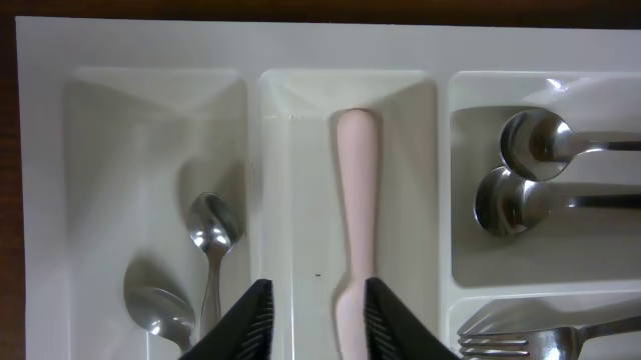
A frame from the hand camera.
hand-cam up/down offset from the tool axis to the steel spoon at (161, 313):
0.061 metres down
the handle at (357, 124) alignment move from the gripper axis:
0.020 metres right, then 0.020 metres up
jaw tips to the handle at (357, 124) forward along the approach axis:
0.107 metres
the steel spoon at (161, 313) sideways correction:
0.080 metres left
